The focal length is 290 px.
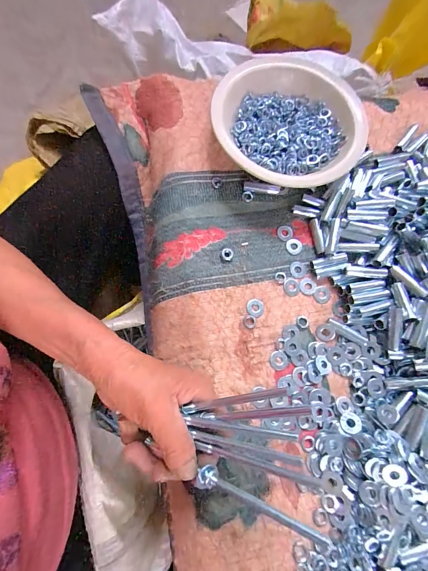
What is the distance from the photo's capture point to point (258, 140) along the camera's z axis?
31.8 cm

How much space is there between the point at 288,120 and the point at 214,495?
40.0cm

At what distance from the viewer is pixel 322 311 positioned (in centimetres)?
31.4

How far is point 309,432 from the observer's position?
27.7 centimetres

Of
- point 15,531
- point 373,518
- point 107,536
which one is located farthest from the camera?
point 107,536

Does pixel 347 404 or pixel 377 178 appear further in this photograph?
pixel 377 178

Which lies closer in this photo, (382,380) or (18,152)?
(382,380)

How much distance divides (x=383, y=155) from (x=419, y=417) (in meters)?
0.304

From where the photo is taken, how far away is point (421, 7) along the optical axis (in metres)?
0.696

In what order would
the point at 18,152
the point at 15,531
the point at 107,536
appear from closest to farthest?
the point at 15,531
the point at 107,536
the point at 18,152

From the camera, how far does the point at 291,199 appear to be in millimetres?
336

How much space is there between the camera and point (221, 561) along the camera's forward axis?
0.238 m

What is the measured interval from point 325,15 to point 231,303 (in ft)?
3.106

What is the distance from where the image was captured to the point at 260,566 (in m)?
0.237

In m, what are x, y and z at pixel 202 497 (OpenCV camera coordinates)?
(-0.010, 0.189, 0.256)

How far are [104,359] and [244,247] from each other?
18.6 cm

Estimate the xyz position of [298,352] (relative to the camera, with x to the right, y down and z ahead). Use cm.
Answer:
(8.7, 7.0, 29.7)

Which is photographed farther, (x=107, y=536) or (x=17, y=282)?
(x=107, y=536)

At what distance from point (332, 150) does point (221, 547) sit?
1.310 ft

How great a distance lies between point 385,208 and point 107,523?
0.468m

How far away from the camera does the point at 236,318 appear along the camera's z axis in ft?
0.987

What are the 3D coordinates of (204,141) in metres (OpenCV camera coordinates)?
(-0.011, -0.168, 0.335)

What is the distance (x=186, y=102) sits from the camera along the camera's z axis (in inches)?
13.86
